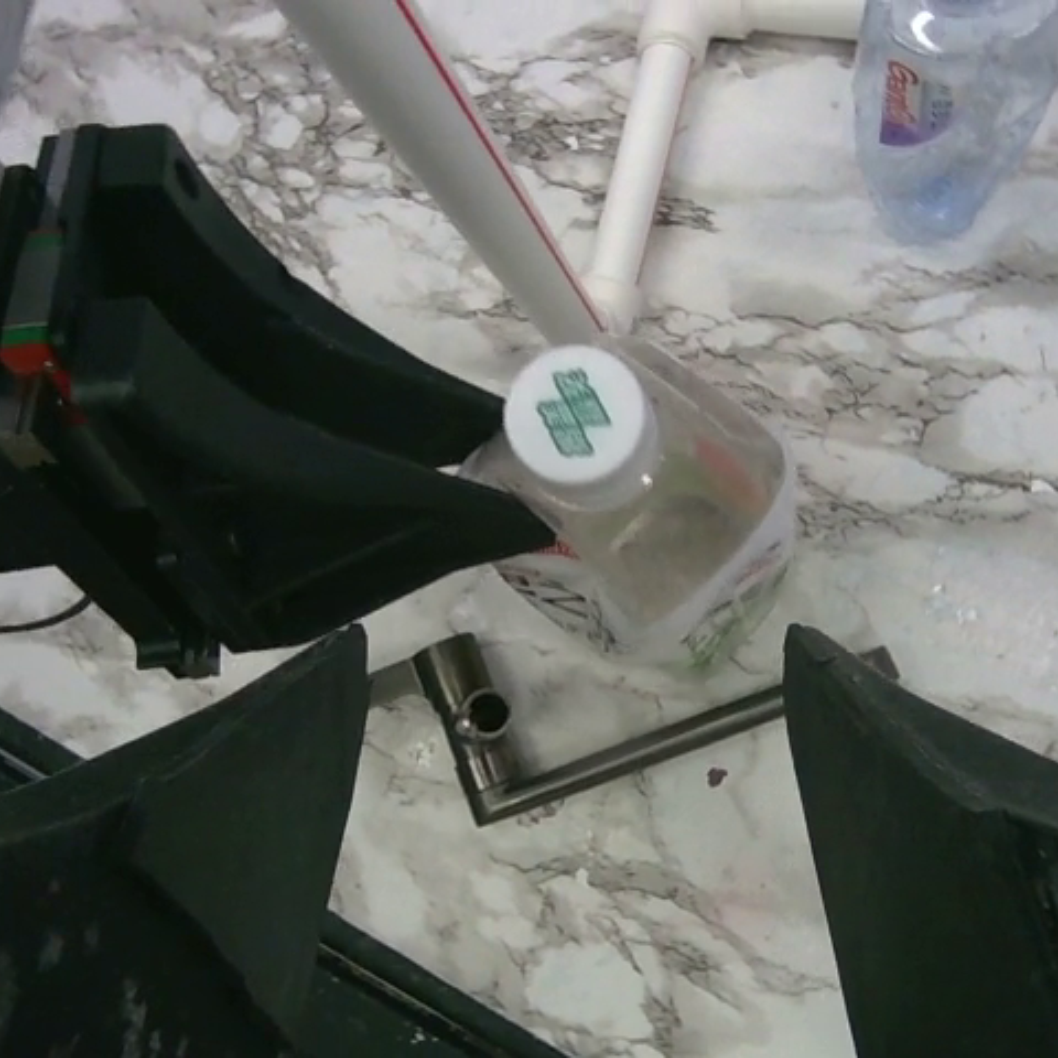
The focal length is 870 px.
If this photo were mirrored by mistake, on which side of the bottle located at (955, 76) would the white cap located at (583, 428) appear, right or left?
Right.
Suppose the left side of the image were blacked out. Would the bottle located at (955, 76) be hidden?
No.
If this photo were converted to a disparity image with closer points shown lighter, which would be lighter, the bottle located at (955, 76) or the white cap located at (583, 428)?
The white cap.
